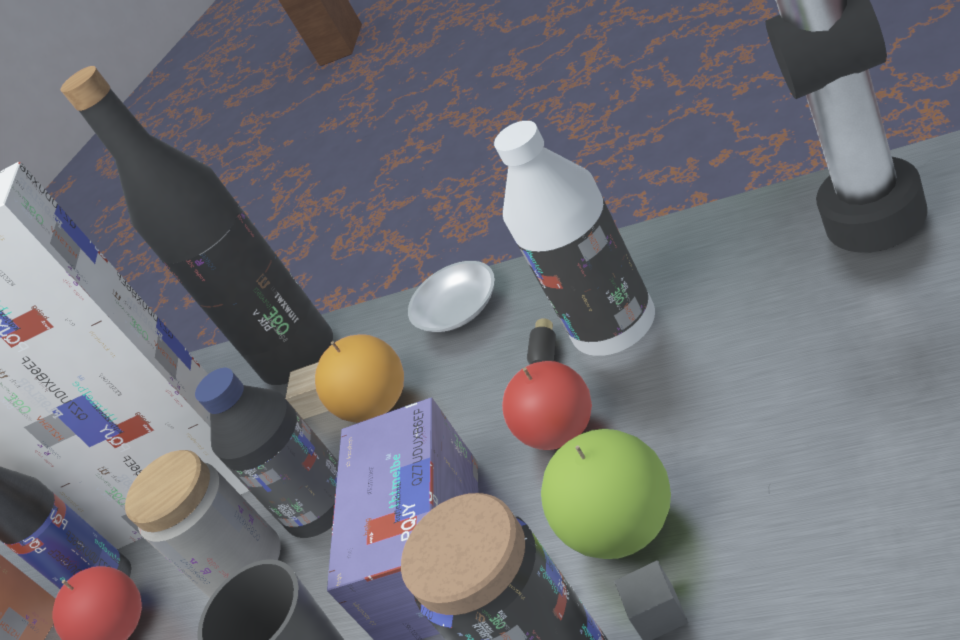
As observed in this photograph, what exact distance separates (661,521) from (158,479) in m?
0.344

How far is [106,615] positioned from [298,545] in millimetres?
142

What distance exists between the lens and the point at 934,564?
0.591 metres

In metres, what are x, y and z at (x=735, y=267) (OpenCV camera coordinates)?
(0.188, -0.039, 0.817)

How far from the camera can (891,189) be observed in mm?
750

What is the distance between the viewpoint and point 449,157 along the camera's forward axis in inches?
113.07

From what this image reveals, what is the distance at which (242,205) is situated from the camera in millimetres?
3192

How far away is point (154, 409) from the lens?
816mm

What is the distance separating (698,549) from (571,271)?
0.206 m

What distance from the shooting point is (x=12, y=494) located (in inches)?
31.27

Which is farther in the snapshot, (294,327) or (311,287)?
(311,287)

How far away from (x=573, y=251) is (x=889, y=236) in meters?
0.214

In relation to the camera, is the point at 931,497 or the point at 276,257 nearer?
the point at 931,497

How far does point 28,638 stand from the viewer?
852 millimetres

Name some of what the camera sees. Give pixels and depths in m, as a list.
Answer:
- block (650,601): 0.618 m

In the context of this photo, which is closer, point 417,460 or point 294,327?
point 417,460

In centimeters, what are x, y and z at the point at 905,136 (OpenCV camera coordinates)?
(82.9, -35.7, 216.7)

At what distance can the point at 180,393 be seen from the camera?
0.812m
